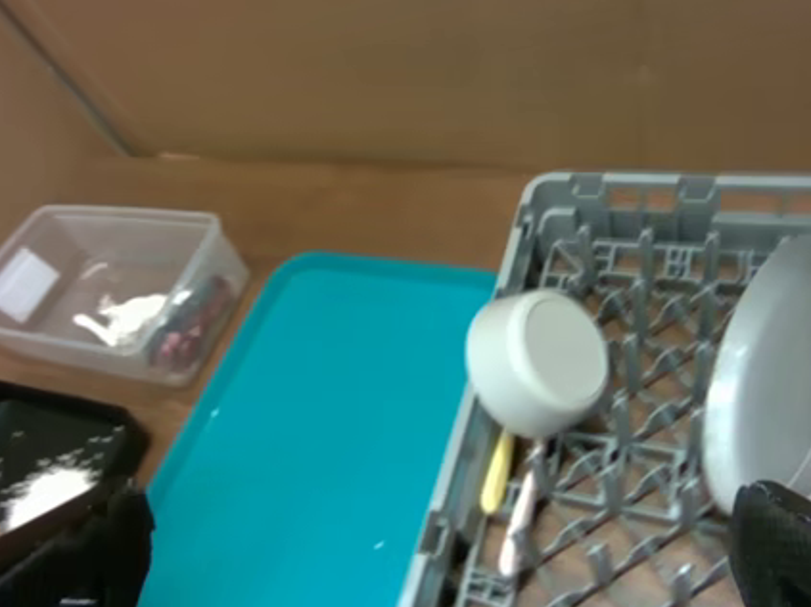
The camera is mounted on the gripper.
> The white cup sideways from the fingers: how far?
Maybe 6.8 cm right.
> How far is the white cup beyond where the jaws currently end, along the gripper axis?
Around 32.4 cm forward.
